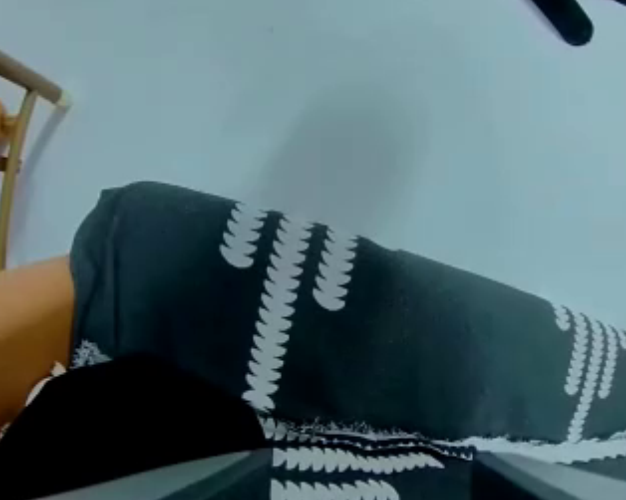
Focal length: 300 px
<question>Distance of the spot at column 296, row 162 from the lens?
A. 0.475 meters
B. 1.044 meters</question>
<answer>A. 0.475 meters</answer>
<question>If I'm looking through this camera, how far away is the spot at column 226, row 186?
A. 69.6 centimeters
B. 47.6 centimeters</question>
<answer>B. 47.6 centimeters</answer>
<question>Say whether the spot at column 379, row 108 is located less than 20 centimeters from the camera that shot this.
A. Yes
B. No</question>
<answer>B. No</answer>
